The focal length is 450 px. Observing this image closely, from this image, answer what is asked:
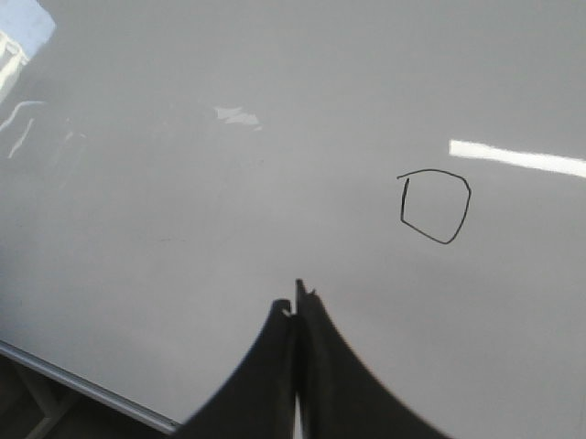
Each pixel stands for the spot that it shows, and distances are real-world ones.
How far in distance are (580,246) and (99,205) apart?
0.47m

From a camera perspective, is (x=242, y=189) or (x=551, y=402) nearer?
(x=551, y=402)

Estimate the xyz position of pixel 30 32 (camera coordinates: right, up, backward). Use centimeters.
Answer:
(-31.0, 21.1, -54.3)

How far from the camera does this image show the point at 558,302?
1.137 ft

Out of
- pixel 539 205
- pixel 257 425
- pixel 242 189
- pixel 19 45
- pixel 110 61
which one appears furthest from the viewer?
pixel 19 45

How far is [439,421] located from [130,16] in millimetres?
499

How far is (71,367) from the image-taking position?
548 mm

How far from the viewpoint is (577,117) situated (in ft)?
1.11

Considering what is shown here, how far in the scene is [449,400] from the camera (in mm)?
381

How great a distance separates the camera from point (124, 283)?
0.51m

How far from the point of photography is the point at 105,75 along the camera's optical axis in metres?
0.51

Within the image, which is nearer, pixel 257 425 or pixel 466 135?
pixel 257 425

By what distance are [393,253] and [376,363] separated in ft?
0.33

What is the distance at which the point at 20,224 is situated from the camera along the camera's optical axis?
0.56 meters

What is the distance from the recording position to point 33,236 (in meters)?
0.56

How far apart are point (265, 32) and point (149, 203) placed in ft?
0.71

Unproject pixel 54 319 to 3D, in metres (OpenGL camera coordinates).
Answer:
(-0.287, -0.135, -0.554)

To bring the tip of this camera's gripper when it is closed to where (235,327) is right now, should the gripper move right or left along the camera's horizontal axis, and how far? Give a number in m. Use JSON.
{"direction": "left", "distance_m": 0.058}

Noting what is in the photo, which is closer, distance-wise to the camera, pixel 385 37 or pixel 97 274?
pixel 385 37

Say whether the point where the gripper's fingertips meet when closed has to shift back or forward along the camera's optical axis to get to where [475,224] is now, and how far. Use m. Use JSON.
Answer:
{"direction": "forward", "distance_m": 0.250}

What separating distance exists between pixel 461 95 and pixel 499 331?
0.19 m

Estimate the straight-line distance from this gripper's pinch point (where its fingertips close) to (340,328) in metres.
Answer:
0.31

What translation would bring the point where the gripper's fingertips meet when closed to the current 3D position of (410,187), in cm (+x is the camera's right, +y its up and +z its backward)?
(10.0, 5.1, -26.8)

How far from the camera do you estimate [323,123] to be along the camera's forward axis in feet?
1.35

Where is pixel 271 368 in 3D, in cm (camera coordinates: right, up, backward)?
(-0.3, -2.8, -8.0)

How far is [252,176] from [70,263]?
0.26 metres

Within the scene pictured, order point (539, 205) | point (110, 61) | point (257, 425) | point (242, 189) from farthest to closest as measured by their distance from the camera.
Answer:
1. point (110, 61)
2. point (242, 189)
3. point (539, 205)
4. point (257, 425)
